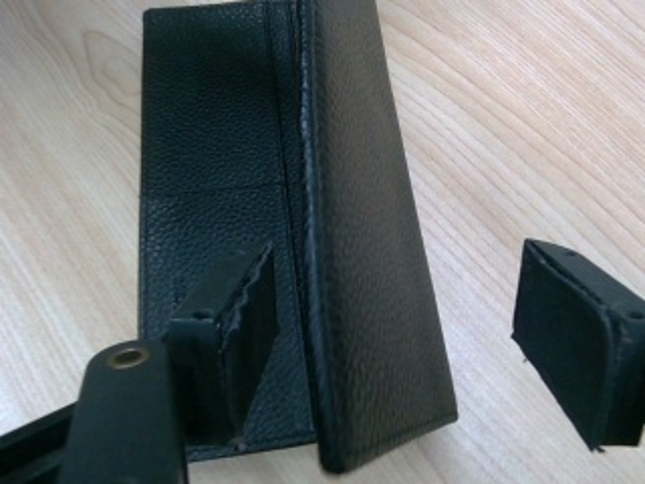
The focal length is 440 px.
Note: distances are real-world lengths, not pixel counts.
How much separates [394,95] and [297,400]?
0.447 ft

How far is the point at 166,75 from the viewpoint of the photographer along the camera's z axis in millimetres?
188

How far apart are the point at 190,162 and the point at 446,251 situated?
106mm

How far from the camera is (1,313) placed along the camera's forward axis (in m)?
0.165

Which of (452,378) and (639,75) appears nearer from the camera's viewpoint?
(452,378)

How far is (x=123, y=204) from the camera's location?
0.180 meters

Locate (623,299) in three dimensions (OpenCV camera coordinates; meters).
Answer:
(0.051, 0.010, 0.069)

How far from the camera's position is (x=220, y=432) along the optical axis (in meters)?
0.072

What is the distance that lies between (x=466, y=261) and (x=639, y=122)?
0.112 m

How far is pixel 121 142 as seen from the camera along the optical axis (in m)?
0.190

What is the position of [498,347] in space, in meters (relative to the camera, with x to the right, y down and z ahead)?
(0.065, 0.039, 0.157)

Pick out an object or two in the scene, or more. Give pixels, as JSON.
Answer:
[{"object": "raised leaf", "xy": [367, 152]}]

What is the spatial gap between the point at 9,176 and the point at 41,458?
0.158 m

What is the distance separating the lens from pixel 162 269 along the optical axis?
6.28 inches

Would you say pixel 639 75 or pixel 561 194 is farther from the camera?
pixel 639 75

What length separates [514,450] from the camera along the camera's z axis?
0.473 ft

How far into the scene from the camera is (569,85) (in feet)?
0.649
